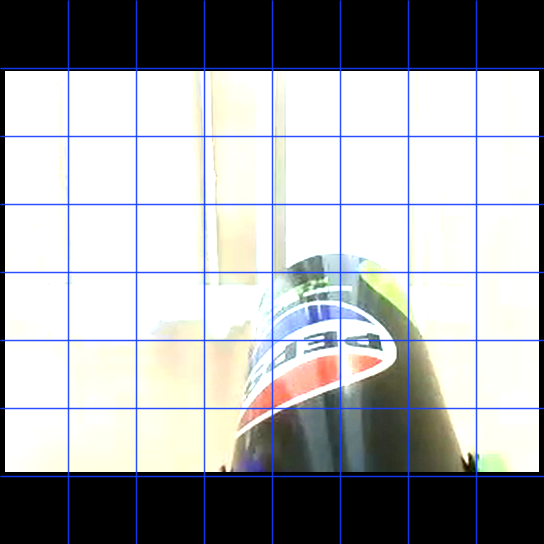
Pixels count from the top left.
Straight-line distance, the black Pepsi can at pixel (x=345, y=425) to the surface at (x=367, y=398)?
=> 1.0 cm
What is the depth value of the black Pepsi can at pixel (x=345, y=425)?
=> 13.1 cm
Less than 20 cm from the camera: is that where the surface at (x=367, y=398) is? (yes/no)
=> Yes
